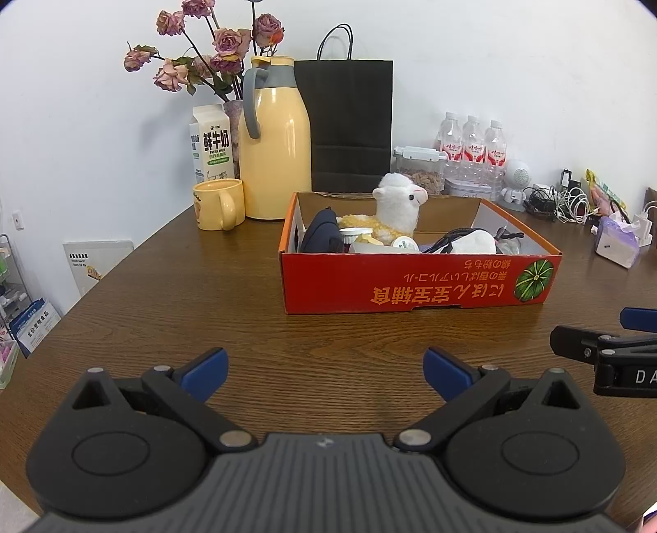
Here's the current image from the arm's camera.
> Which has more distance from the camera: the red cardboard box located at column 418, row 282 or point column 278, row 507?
the red cardboard box located at column 418, row 282
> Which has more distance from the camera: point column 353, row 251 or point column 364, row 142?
point column 364, row 142
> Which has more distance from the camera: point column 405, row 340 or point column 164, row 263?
point column 164, row 263
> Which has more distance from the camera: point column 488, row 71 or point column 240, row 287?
point column 488, row 71
